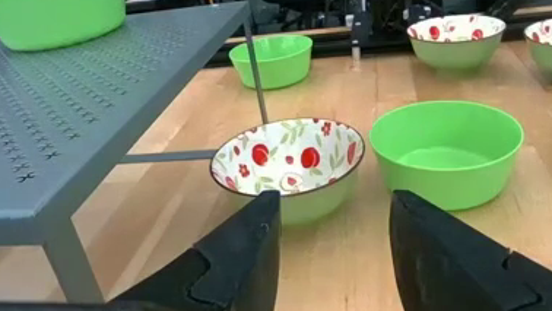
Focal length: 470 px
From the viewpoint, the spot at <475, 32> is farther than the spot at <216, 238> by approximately 544mm.
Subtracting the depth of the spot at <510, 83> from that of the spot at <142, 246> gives -156mm.
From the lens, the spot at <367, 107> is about 558mm away.
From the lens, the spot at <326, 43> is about 776mm away.
